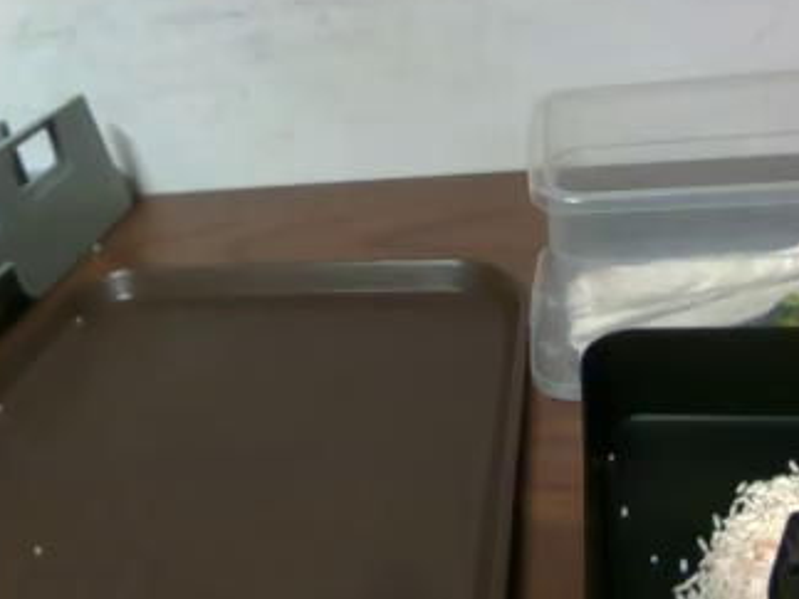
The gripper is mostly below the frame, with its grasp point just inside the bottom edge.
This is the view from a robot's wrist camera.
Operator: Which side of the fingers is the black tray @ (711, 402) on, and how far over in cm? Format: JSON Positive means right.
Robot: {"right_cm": 14.7}
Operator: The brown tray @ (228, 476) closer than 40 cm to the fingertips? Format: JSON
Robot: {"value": true}
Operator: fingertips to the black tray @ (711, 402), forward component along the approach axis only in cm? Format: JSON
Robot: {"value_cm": 22.3}
